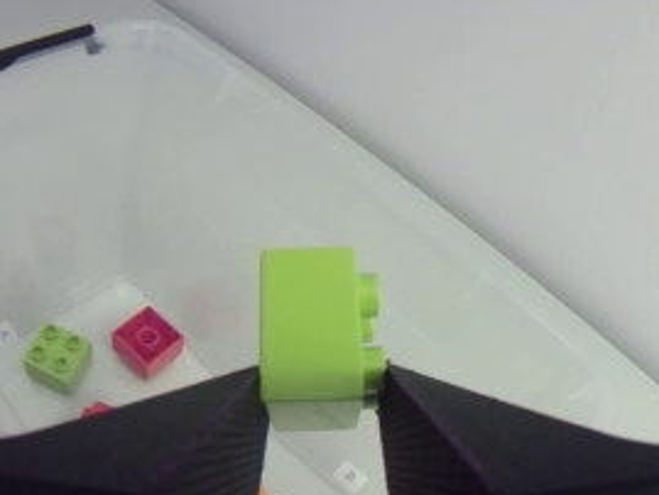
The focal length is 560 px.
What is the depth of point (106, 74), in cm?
25.7
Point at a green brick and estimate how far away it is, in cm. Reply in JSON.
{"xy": [322, 366], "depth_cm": 9.7}
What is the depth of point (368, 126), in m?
0.56
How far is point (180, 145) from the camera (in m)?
0.28
